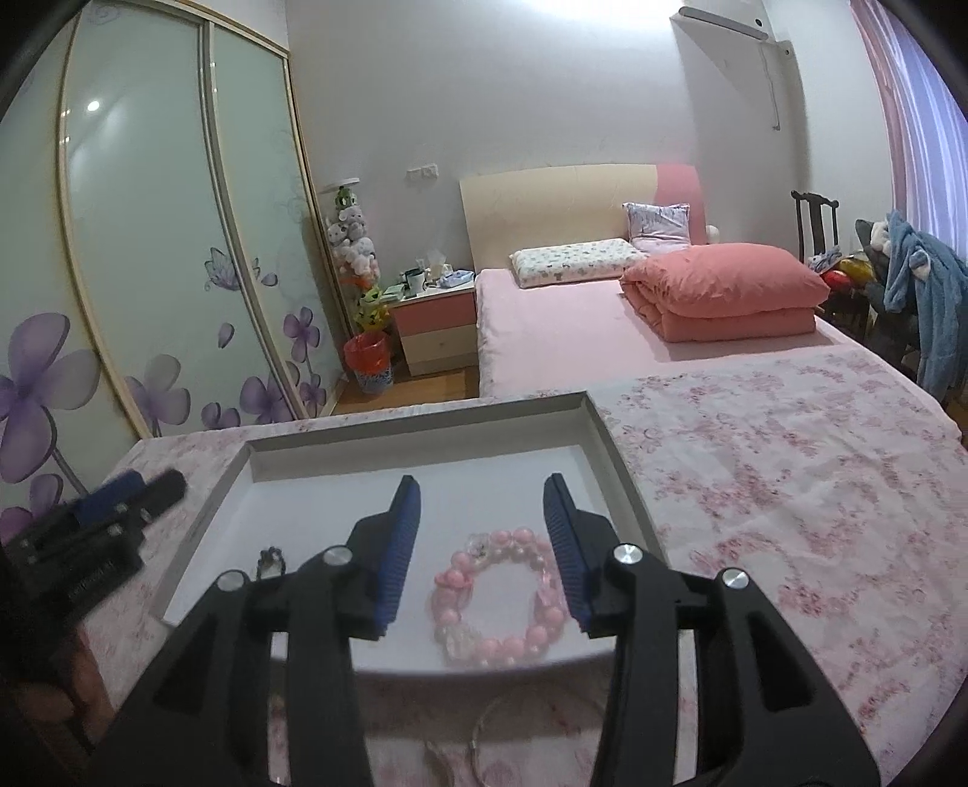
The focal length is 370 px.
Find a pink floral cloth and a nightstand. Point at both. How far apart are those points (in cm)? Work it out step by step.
Pink floral cloth: at (788, 507), depth ≈ 18.5 cm
Nightstand: at (435, 321), depth ≈ 194.4 cm
Difference across the image ≈ 66.0 cm
Depth difference = 194.4 - 18.5 = 175.9 cm
Total distance = sqrt(difference across the image^2 + depth difference^2) = sqrt(66.0^2 + 175.9^2) = 187.9 cm
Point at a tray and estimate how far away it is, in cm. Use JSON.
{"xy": [294, 493], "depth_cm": 29.3}
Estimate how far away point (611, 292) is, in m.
1.50
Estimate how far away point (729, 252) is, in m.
1.01
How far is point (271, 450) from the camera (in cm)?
31.9
